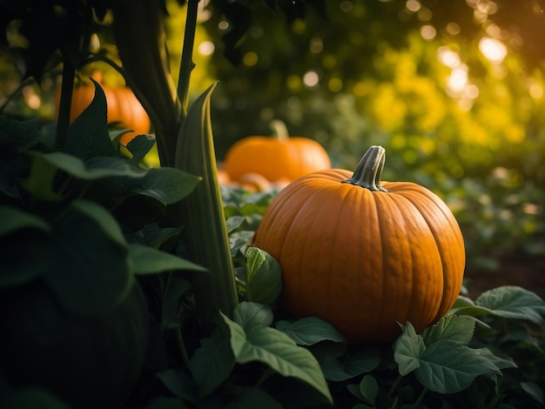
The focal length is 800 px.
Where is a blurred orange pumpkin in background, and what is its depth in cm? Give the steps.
Location: (276, 156)
Endpoints: (225, 158), (327, 154)
Apparent size = sqrt((327 - 225)^2 + (158 - 154)^2) = 102 px
True size ≈ 26.1 cm
Distance from the camera = focal length * true size / apparent size = 800 * 26.1 / 102 = 204.7 cm
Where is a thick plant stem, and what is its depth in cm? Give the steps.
Location: (205, 217)
Endpoints: (195, 101), (209, 331)
Apparent size = sqrt((209 - 195)^2 + (331 - 101)^2) = 230 px
True size ≈ 25.4 cm
Distance from the camera = focal length * true size / apparent size = 800 * 25.4 / 230 = 88.3 cm
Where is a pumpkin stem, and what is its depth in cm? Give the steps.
Location: (369, 170)
Endpoints: (361, 186), (380, 146)
Apparent size = sqrt((380 - 361)^2 + (186 - 146)^2) = 44 px
True size ≈ 5.6 cm
Distance from the camera = focal length * true size / apparent size = 800 * 5.6 / 44 = 101.8 cm
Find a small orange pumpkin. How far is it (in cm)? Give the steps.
Location: (365, 251)
Endpoints: (265, 214), (460, 287)
Apparent size = sqrt((460 - 265)^2 + (287 - 214)^2) = 208 px
True size ≈ 24.9 cm
Distance from the camera = focal length * true size / apparent size = 800 * 24.9 / 208 = 95.8 cm
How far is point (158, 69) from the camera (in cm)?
91.2
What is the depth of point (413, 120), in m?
2.774
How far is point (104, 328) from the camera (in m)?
0.754
